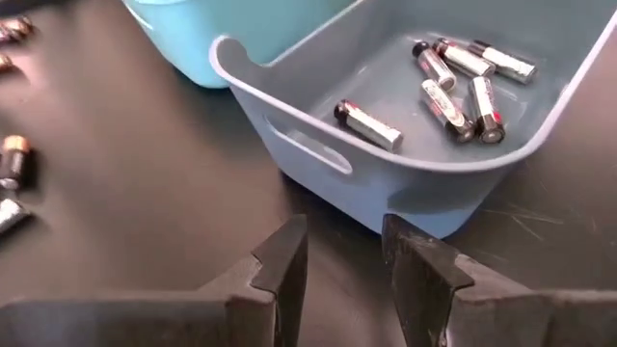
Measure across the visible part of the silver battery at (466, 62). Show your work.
Actual size ≈ 4.6 cm
Opposite edges: (434, 45), (490, 74)
Apparent size = √((490 − 434)² + (74 − 45)²) = 63 px
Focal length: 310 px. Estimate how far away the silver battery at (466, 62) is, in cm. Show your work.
Distance = focal length × actual size / apparent size = 310 × 4.6 / 63 = 22.6 cm
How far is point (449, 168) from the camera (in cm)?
8.9
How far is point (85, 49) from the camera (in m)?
0.357
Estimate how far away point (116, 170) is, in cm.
22.5
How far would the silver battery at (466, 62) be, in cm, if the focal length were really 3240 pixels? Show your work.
Distance = focal length × actual size / apparent size = 3240 × 4.6 / 63 = 236.6 cm
